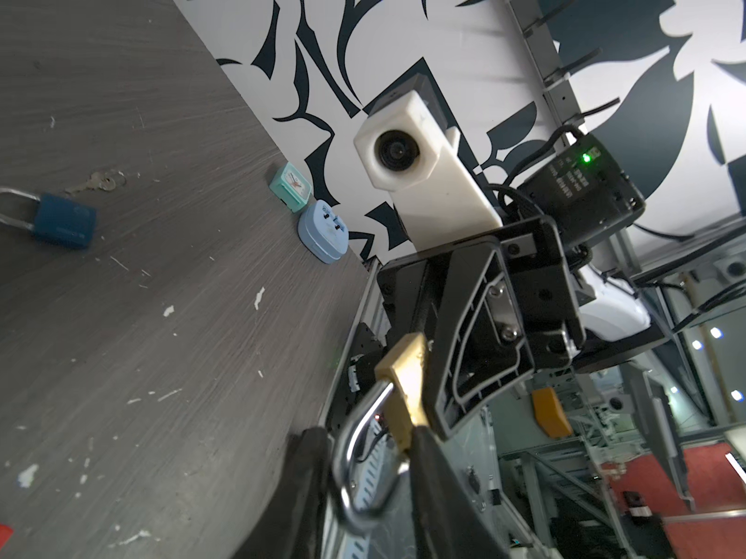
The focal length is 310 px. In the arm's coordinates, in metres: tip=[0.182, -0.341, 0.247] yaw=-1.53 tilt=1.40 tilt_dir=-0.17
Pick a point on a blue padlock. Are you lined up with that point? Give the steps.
Blue padlock: at (64, 220)
Spot straight below the gripper: (68, 550)
Gap right in the picture ≈ -0.120 m
Gap up in the picture ≈ 0.175 m
Picture right, in the arm's axes = (cos(yaw), sin(yaw)) = (cos(-1.53), sin(-1.53)) = (0.041, -0.999)
Picture up, in the arm's axes = (-sin(yaw), cos(yaw)) = (0.999, 0.041)
Move = gap right × picture right + gap up × picture up = -0.120 × (0.041, -0.999) + 0.175 × (0.999, 0.041) = (0.170, 0.127) m
Goal = tip + move = (0.182, -0.341) + (0.170, 0.127) = (0.352, -0.214) m
Distance to move = √(0.170² + 0.127²) = 0.212 m
Lined up (within 0.02 m)? 0.212 ≥ 0.02, so no
